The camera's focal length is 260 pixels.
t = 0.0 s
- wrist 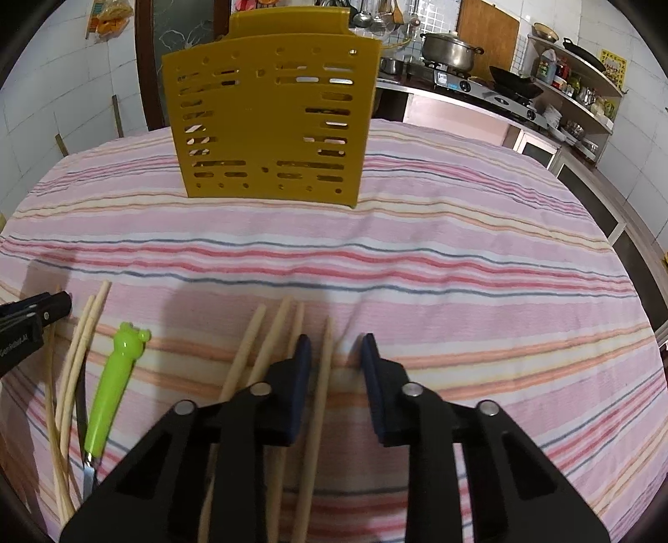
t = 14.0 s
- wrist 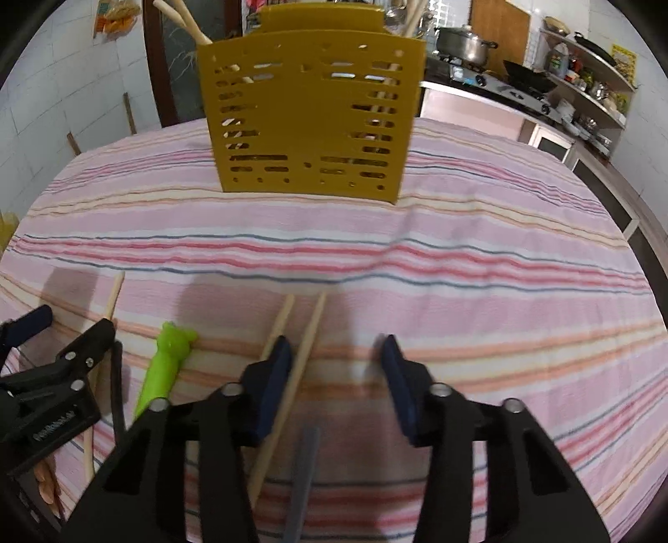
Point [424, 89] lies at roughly 72.7 cm from the camera.
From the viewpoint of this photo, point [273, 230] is 16.9 cm away.
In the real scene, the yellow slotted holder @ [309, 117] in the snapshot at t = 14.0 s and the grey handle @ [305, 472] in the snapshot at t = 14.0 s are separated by 20.0 cm, point to point.
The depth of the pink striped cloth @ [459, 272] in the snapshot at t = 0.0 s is 15.8 cm.
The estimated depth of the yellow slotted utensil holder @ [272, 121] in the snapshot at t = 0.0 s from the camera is 14.8 cm.
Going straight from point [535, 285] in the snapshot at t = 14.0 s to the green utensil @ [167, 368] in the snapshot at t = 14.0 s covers 24.0 cm.
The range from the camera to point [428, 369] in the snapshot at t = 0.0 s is 11.7 cm.
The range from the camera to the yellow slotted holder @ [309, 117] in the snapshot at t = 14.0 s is 15.0 cm.
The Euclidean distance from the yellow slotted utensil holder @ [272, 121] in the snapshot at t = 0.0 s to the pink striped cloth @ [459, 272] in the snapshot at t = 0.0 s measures 16.2 cm.
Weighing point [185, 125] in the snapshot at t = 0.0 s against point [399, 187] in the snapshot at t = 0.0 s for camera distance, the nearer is point [185, 125] in the snapshot at t = 0.0 s.
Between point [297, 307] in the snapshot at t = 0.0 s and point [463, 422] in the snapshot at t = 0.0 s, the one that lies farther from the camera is point [297, 307] in the snapshot at t = 0.0 s.
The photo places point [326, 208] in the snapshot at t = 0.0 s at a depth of 19.0 cm.
